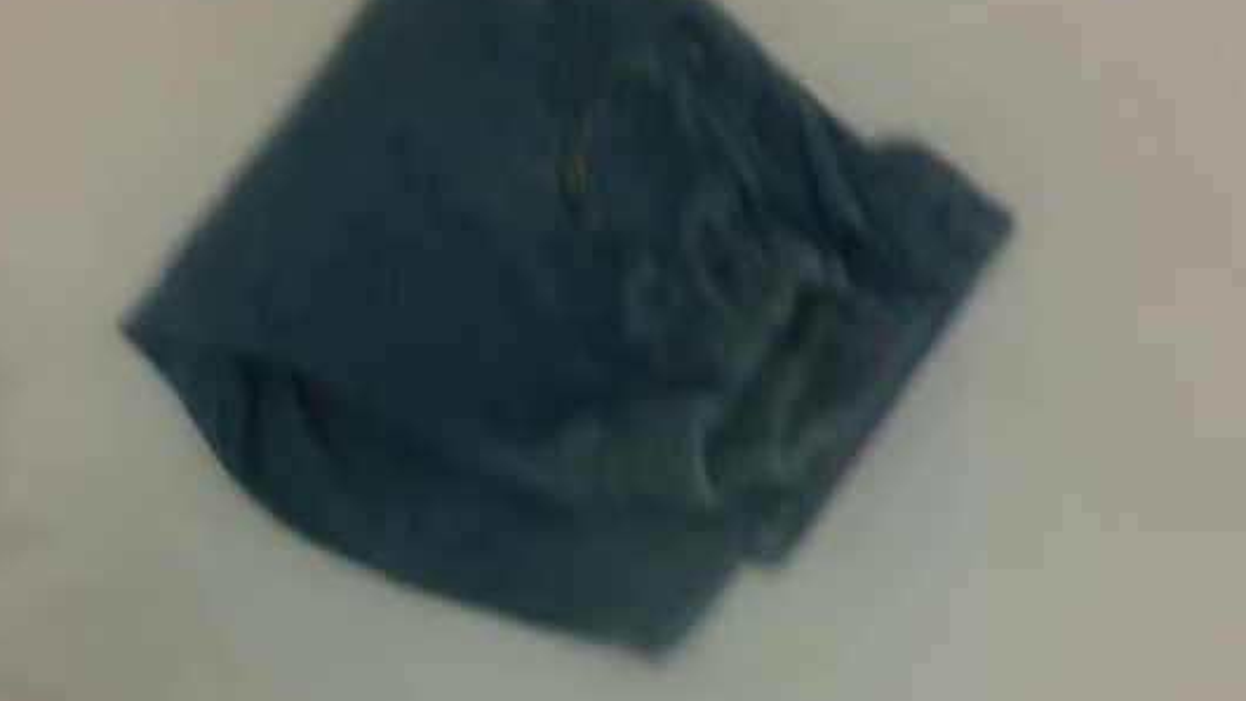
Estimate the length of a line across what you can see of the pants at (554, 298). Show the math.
Real size ≈ 27.7 cm
Endpoints: (289, 115), (830, 490)
Size in the image = √((830 − 289)² + (490 − 115)²) = 658 px
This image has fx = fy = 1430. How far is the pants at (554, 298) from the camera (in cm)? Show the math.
Distance from the camera = focal length × real size ÷ size in the image = 1430 × 27.7 ÷ 658 = 60.2 cm
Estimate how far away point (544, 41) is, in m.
0.616
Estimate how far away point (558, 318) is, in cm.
57.9
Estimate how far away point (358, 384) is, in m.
0.571
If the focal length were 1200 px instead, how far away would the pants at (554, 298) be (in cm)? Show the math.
Distance from the camera = focal length × real size ÷ size in the image = 1200 × 27.7 ÷ 658 = 50.5 cm
